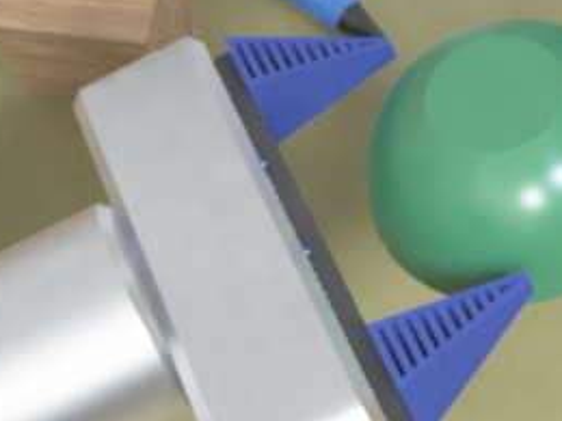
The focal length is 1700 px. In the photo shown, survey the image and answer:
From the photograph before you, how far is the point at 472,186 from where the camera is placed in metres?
0.46

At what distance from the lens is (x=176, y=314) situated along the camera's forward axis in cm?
45.7

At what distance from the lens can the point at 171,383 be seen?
45.8cm

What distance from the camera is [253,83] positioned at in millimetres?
501

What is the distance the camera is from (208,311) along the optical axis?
0.46m

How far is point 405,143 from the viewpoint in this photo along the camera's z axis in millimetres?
475

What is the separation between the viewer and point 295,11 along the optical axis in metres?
0.68

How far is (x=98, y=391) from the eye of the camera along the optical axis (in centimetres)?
45.5

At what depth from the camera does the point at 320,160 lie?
65.8 cm
